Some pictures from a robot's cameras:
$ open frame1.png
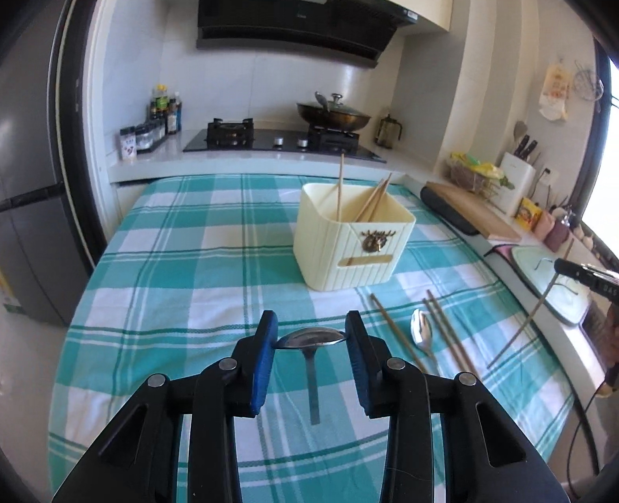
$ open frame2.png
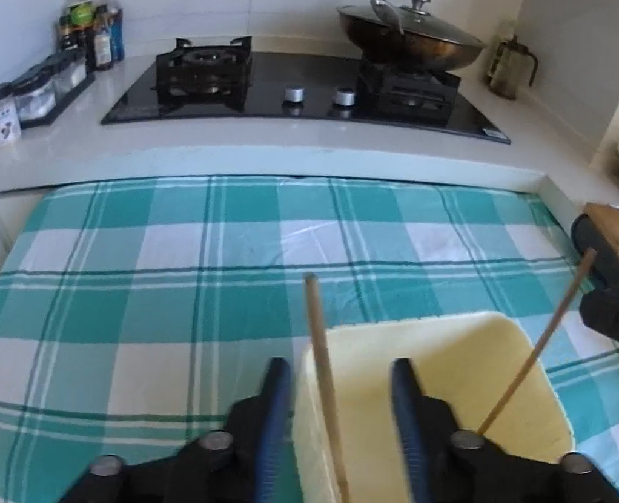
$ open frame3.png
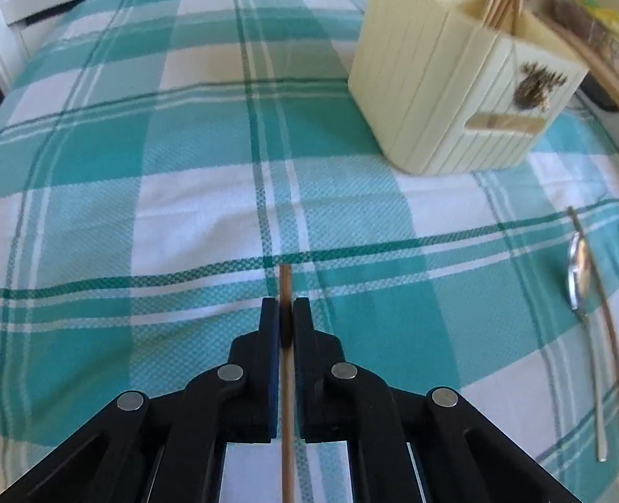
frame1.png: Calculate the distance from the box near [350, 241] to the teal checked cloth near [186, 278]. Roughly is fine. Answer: 25 centimeters
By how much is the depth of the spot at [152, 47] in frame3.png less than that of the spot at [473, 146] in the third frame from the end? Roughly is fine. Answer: 60 centimeters
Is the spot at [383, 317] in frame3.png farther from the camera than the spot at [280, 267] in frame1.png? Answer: no
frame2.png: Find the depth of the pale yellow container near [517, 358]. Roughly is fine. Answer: 22 centimeters
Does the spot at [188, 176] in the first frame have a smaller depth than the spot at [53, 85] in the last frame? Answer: no
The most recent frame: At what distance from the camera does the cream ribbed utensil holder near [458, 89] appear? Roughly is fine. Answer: 15 centimeters
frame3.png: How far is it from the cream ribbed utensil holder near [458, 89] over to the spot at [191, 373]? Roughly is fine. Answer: 21 centimeters
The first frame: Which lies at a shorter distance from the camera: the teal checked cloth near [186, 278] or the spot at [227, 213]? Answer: the teal checked cloth near [186, 278]
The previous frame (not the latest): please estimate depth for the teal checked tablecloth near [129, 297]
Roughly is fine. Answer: 37 centimeters
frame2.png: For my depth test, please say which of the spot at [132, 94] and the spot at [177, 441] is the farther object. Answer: the spot at [132, 94]
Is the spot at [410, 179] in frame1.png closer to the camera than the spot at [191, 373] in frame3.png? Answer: no
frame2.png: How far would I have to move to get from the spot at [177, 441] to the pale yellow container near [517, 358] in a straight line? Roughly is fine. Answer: 27 centimeters
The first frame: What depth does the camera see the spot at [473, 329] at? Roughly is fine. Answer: 34 centimeters
